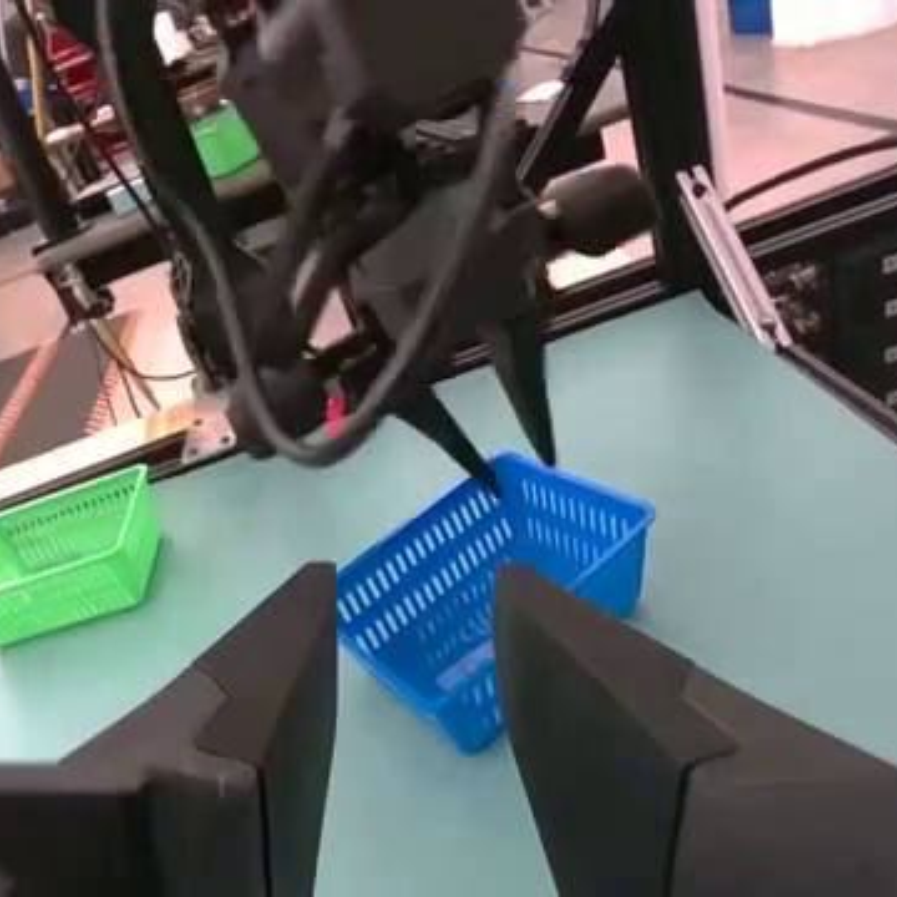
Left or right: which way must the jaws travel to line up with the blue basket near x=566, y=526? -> right
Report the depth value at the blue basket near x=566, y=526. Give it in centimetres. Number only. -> 42.2
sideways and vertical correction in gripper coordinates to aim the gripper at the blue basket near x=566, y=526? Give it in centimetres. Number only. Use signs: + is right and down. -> [10.5, 12.3]
